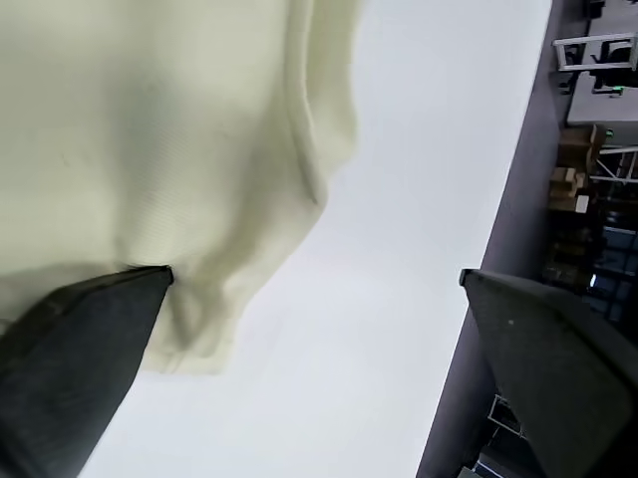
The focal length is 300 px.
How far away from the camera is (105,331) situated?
68 millimetres

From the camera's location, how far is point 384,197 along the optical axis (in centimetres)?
17.4

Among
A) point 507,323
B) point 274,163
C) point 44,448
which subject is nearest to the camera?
point 44,448

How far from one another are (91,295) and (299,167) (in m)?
0.08

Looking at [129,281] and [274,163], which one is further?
[274,163]

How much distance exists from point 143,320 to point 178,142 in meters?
0.05

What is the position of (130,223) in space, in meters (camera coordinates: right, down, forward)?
(-0.052, -0.009, 0.084)

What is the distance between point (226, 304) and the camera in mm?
106

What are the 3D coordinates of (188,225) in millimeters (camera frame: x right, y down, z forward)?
(-40, -9, 94)

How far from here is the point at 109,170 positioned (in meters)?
0.08

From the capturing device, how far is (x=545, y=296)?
63mm

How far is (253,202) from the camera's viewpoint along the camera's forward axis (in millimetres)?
106

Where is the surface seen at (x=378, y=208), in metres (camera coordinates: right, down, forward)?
(0.034, -0.027, 0.171)

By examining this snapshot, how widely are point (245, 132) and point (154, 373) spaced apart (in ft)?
0.28

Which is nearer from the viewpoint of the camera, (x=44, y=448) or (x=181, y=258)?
(x=44, y=448)

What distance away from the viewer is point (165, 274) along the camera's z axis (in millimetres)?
93

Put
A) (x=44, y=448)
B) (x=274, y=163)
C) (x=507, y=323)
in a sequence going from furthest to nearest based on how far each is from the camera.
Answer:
1. (x=274, y=163)
2. (x=507, y=323)
3. (x=44, y=448)

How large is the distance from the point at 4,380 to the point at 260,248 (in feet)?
0.23

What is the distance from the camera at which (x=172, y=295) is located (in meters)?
0.10

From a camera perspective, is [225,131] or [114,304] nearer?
[114,304]

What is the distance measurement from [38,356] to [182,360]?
5.5 centimetres

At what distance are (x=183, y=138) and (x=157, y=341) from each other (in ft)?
0.21

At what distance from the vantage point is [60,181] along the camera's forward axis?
7.1cm
